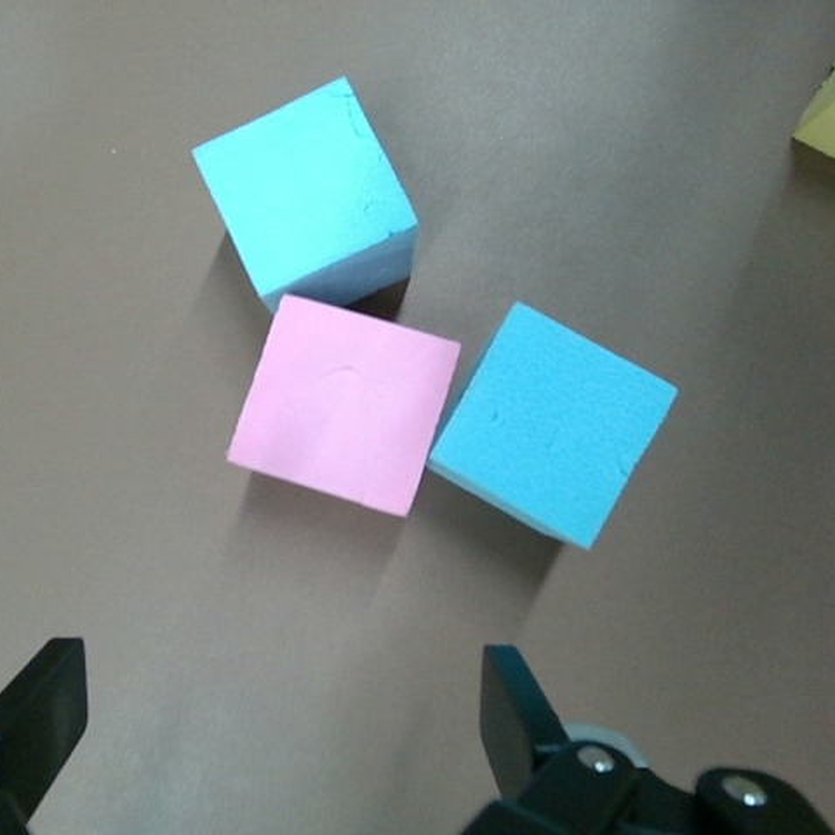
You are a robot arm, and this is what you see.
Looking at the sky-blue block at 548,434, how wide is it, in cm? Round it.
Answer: 6
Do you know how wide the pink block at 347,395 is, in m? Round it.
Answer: 0.06
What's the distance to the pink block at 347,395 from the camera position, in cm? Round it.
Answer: 22
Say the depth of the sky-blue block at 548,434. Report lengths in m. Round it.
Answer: 0.22
